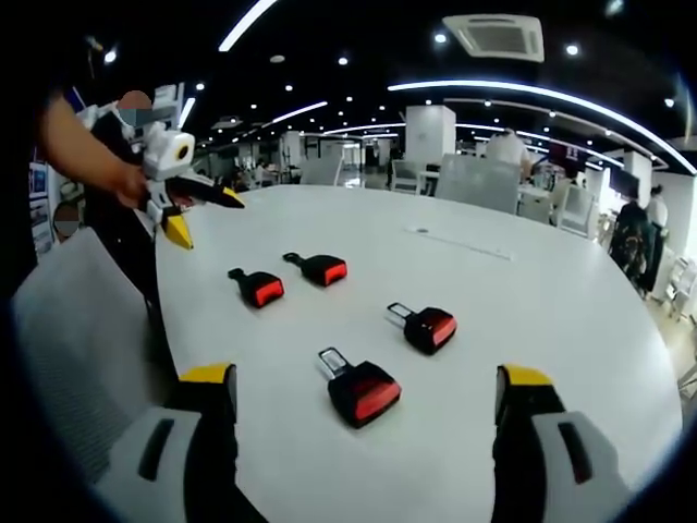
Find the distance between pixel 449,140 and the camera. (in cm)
445.2
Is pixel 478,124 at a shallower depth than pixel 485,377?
No
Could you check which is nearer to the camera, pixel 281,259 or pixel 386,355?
pixel 386,355
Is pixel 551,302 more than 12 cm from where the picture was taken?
Yes
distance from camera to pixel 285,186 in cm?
171.8
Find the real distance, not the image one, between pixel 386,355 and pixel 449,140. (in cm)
561.4
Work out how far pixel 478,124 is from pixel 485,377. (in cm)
708.7
